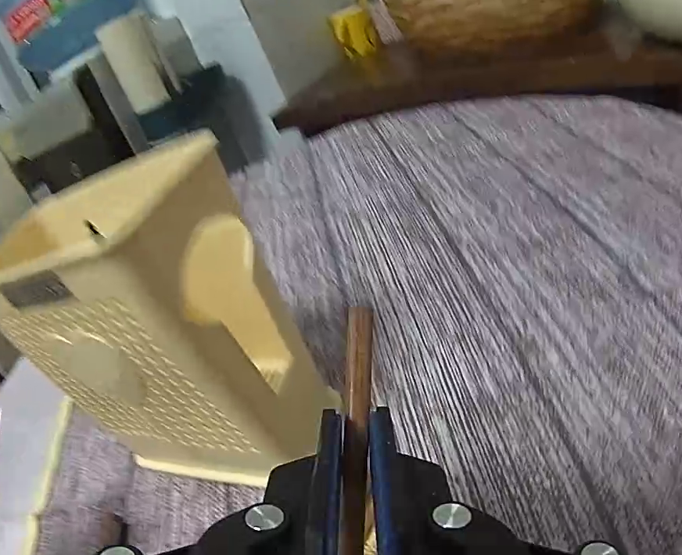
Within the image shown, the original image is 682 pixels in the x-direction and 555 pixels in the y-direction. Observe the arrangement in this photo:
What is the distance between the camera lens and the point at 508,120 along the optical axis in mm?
446

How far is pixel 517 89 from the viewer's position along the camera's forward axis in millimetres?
593

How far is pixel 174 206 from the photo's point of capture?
5.82 inches

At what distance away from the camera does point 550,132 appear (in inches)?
15.70

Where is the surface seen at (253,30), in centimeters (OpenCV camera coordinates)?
(-16.0, -45.1, 78.8)

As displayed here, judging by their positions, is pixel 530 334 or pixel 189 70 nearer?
pixel 530 334

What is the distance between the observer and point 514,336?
240 mm

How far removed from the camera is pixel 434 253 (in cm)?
32.0

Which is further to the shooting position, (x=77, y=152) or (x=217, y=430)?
(x=77, y=152)

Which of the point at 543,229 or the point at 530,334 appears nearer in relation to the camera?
the point at 530,334

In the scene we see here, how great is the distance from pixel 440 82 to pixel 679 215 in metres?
0.459

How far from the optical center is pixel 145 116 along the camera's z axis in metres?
0.728

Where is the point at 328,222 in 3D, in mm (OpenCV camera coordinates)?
(-10, -47, 409)

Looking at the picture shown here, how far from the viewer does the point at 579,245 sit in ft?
0.900

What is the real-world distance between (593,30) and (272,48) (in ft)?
1.865

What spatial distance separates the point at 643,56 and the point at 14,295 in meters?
0.681

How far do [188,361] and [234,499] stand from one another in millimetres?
104

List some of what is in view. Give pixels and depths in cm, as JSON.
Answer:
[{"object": "table", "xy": [626, 293], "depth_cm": 23.0}]
